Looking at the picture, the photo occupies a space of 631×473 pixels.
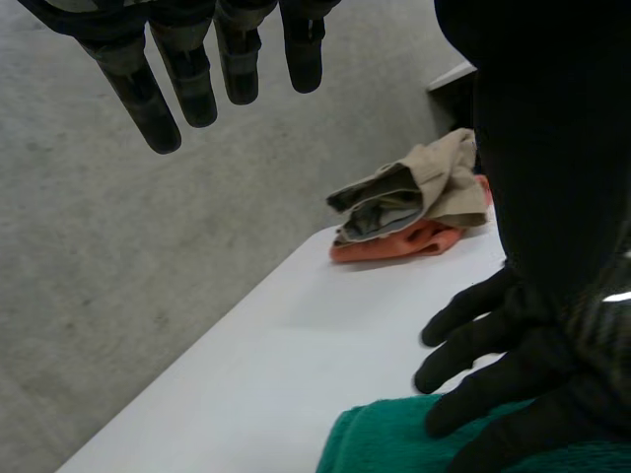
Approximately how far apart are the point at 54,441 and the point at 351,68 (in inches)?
46.00

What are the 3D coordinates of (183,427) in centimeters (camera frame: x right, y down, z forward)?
(-15.9, 22.5, 46.1)

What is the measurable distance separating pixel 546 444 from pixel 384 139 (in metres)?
1.212

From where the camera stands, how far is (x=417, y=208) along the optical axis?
1.709 feet

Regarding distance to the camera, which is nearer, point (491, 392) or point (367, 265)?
point (491, 392)

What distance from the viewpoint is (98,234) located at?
61.2 centimetres

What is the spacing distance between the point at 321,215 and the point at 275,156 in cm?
19.5

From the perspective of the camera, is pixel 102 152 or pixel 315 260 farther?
pixel 315 260

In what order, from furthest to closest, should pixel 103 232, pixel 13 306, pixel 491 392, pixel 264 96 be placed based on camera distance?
pixel 264 96
pixel 103 232
pixel 13 306
pixel 491 392

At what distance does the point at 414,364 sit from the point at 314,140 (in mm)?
770

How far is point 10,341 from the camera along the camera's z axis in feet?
1.678

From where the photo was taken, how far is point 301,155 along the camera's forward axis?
985 mm

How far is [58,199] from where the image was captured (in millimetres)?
578

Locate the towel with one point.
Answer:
(385,443)

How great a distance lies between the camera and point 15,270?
527 mm

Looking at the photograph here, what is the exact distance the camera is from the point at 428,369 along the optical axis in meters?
0.231

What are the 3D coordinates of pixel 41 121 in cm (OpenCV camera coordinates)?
(-41.4, -17.8, 57.8)

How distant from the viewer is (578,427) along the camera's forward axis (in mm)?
151
